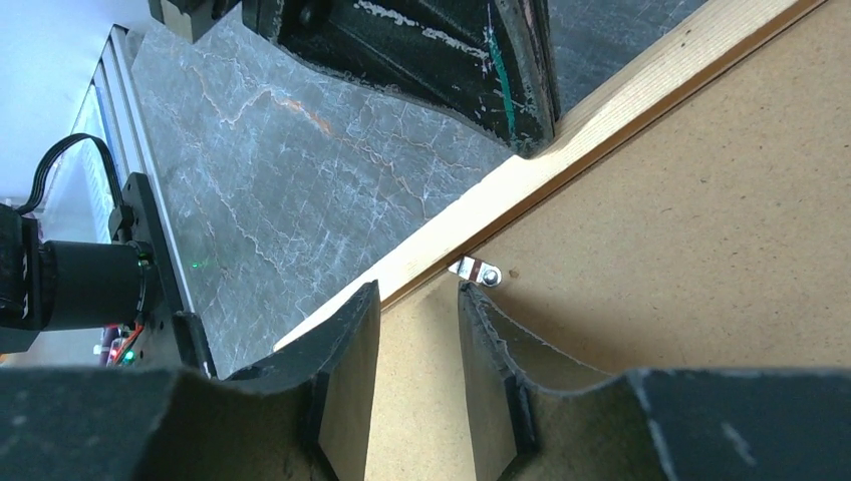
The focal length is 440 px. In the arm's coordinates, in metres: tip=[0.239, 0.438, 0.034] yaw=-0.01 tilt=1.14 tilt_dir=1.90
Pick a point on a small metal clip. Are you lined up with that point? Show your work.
Small metal clip: pixel (474, 270)
Where the gripper would land, going straight down: (442, 291)
Offset right in the image ≈ 0.015 m
Offset up in the image ≈ 0.007 m
Image right, in the arm's axes = (cos(yaw), sin(yaw)) = (cos(-0.01), sin(-0.01)) = (1.000, -0.010)
Image up, in the arm's axes = (-sin(yaw), cos(yaw)) = (0.010, 1.000)
Move = offset right × image right + offset up × image up = 0.015 × (1.000, -0.010) + 0.007 × (0.010, 1.000) = (0.015, 0.007) m
Target = tip + move = (0.239, 0.438) + (0.015, 0.007) = (0.254, 0.445) m
Distance to move = √(0.015² + 0.007²) = 0.017 m
Lined up (within 0.02 m)? 0.017 < 0.02, so yes
